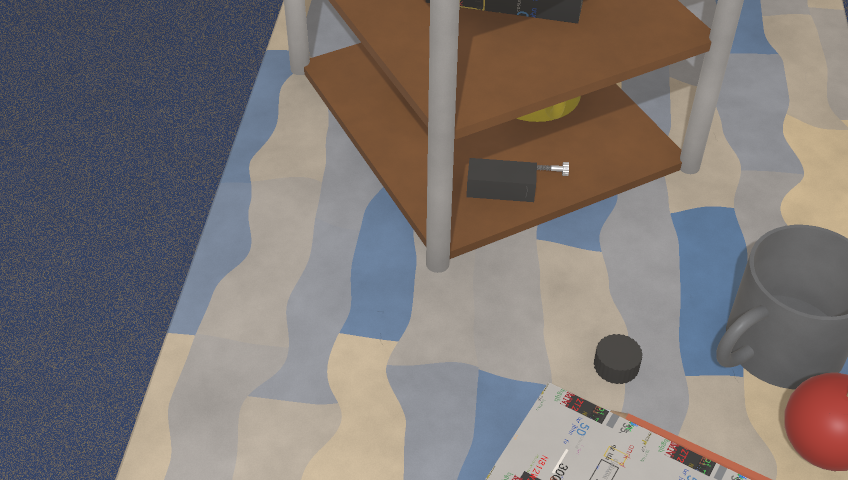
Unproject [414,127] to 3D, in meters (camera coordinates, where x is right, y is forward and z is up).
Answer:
(-0.009, 1.010, 0.101)

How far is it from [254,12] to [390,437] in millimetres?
1661

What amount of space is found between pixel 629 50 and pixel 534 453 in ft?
1.078

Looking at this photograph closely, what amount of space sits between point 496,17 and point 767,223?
287 mm

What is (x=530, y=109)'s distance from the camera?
83.6cm

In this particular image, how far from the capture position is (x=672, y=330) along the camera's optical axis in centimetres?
86.7

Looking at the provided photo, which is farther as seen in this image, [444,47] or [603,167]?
[603,167]

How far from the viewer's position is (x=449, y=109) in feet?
2.557

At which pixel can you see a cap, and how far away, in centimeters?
(617, 358), 82.7 centimeters

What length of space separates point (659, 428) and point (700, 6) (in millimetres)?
533

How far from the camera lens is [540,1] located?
89.1cm

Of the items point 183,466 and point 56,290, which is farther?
point 56,290

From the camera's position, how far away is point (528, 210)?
94.0 centimetres

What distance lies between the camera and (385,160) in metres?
0.980

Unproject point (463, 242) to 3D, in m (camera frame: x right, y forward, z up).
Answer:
(0.032, 0.915, -0.002)

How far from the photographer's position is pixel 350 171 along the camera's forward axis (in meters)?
0.983

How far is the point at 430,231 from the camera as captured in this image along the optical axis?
34.35 inches

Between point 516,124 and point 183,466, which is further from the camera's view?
point 516,124
